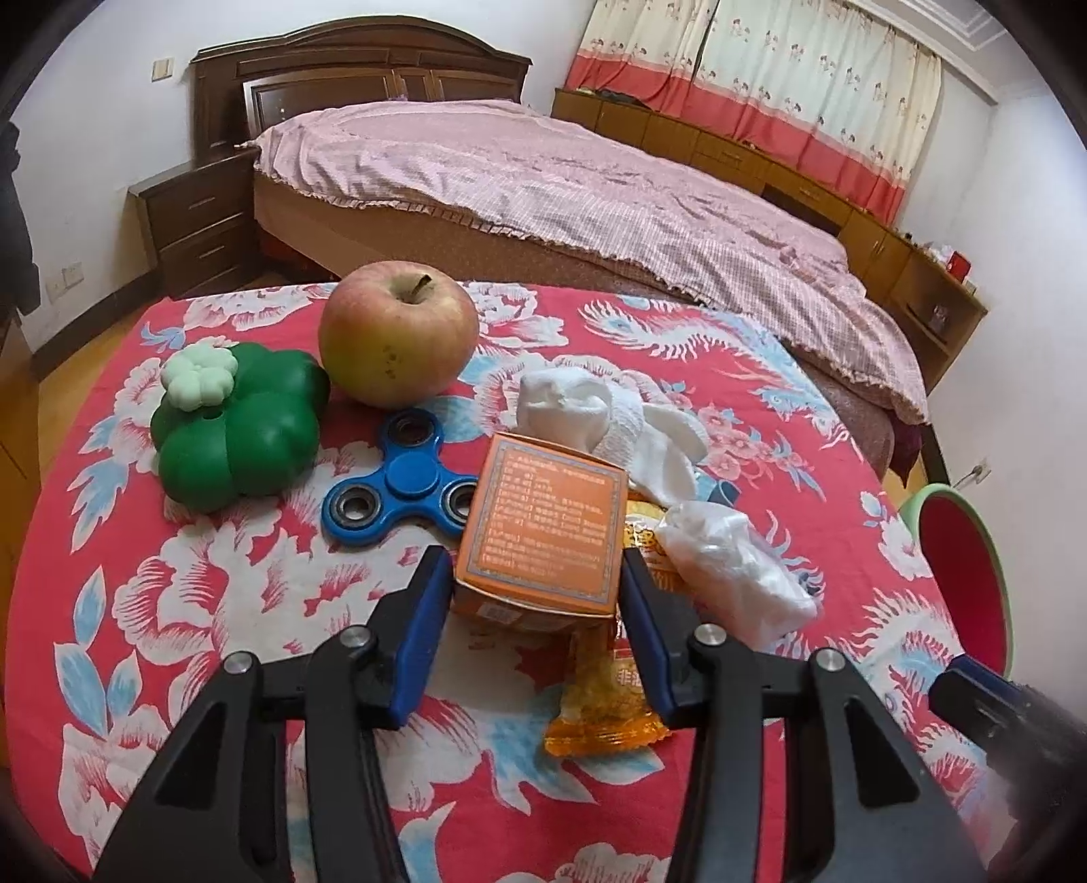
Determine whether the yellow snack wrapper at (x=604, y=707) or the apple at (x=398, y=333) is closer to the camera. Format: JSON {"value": "yellow snack wrapper"}
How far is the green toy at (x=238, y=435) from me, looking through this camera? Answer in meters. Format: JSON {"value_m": 0.135}
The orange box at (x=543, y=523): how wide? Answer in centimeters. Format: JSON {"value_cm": 4.3}
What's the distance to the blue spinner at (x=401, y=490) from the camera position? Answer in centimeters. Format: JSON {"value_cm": 15.4}
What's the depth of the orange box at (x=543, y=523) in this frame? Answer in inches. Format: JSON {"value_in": 4.3}
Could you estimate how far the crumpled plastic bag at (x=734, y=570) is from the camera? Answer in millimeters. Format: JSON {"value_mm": 117}
